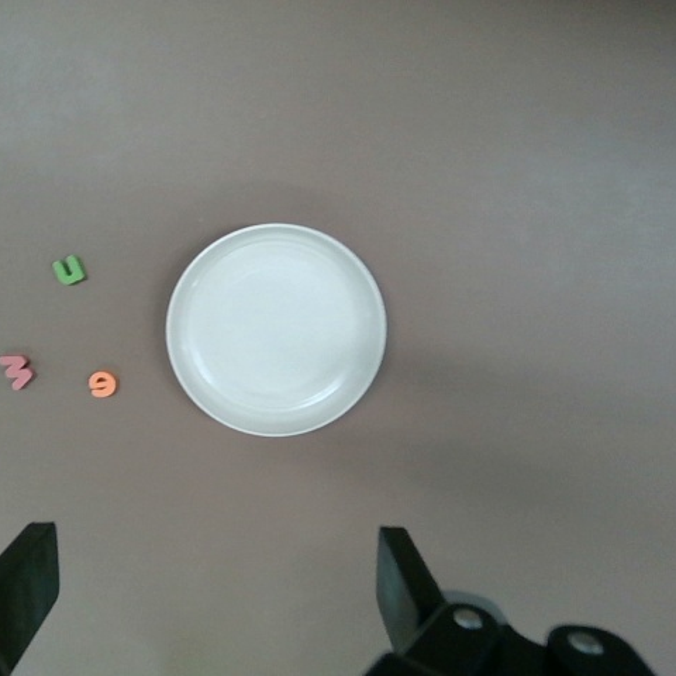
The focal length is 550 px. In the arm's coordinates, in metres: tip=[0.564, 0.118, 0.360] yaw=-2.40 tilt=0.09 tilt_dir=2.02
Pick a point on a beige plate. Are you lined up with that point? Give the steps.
Beige plate: at (276, 328)
Going straight down, the gripper lands at: (253, 326)
Offset right in the image ≈ 0.021 m
Offset up in the image ≈ -0.002 m
Image right, in the arm's axes = (cos(yaw), sin(yaw)) = (cos(-2.40), sin(-2.40)) = (-0.737, -0.675)
Image up, in the arm's axes = (-sin(yaw), cos(yaw)) = (0.675, -0.737)
Move = offset right × image right + offset up × image up = 0.021 × (-0.737, -0.675) + (-0.002) × (0.675, -0.737) = (-0.017, -0.013) m
New position = tip + move = (0.564, 0.118) + (-0.017, -0.013) = (0.547, 0.105) m
Length of the move = √((-0.017)² + (-0.013)²) = 0.021 m
Lined up (within 0.02 m)? 0.021 ≥ 0.02, so no
